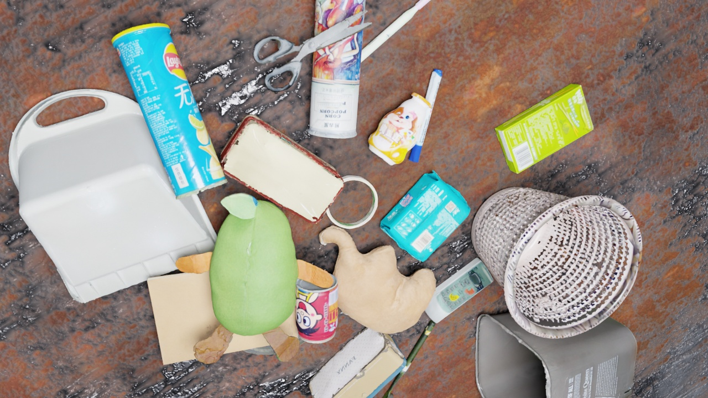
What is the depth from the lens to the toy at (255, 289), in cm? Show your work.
Edge pixels: (222, 199), (222, 355)
Real size across the line of sight ≈ 22.3 cm
Size in the image = 355 - 199 = 156 px
Focal length ≈ 510 px
Distance = focal length · real size / size in the image = 510 · 22.3 / 156 = 72.9 cm
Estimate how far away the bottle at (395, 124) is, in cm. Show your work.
Edge pixels: (423, 97), (380, 157)
Real size across the line of sight ≈ 11.2 cm
Size in the image = √((423 - 380)² + (157 - 97)²) = 74 px
Distance = focal length · real size / size in the image = 510 · 11.2 / 74 = 77.2 cm
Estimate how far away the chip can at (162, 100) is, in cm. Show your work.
Edge pixels: (136, 25), (199, 191)
Real size across the line of sight ≈ 22.6 cm
Size in the image = √((199 - 136)² + (191 - 25)²) = 178 px
Distance = focal length · real size / size in the image = 510 · 22.6 / 178 = 64.8 cm
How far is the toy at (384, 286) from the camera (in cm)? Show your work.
Edge pixels: (318, 235), (429, 302)
Real size across the line of sight ≈ 21.2 cm
Size in the image = √((429 - 318)² + (302 - 235)²) = 130 px
Distance = focal length · real size / size in the image = 510 · 21.2 / 130 = 83.2 cm
